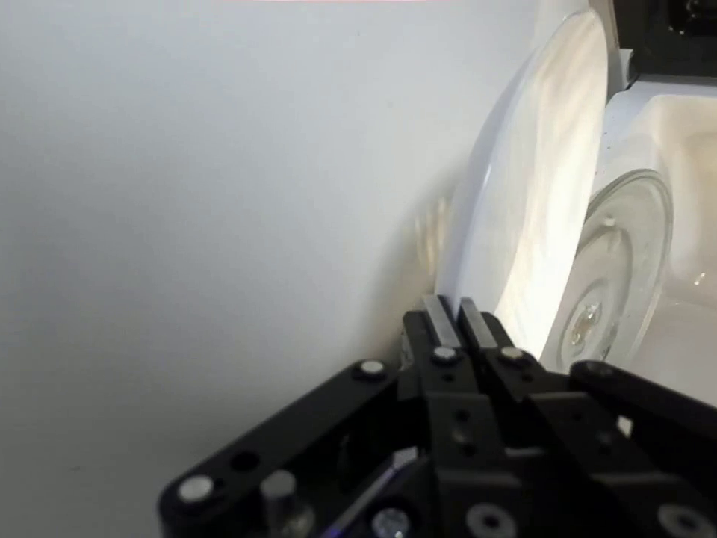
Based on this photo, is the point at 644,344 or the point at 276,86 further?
the point at 644,344

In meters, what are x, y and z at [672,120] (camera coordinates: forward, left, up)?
(0.396, -0.240, 0.113)

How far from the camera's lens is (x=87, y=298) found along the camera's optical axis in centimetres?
19.8

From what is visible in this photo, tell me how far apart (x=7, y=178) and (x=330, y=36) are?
144mm

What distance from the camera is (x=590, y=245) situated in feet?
1.284

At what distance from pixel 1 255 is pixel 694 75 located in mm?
429

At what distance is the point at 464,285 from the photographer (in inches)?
6.84

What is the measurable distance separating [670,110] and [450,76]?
205 mm

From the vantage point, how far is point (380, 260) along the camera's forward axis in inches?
12.11

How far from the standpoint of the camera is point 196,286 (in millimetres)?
229

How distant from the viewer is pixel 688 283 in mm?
526

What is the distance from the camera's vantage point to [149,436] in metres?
0.238

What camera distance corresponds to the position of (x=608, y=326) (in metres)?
0.458

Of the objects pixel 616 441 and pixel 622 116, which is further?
pixel 622 116

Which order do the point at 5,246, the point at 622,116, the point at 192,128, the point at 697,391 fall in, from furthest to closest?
the point at 697,391
the point at 622,116
the point at 192,128
the point at 5,246

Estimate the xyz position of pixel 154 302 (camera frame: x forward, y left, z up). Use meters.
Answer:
(0.218, 0.088, -0.015)

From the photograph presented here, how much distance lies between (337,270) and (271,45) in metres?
0.121

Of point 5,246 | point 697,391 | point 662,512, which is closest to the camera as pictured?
point 662,512

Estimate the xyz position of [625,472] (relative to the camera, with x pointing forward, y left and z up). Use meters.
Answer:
(0.081, -0.042, -0.032)

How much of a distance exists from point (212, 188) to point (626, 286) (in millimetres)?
391

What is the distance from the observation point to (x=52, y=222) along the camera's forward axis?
0.181m

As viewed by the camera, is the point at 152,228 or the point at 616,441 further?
the point at 152,228

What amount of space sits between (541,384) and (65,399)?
0.607ft
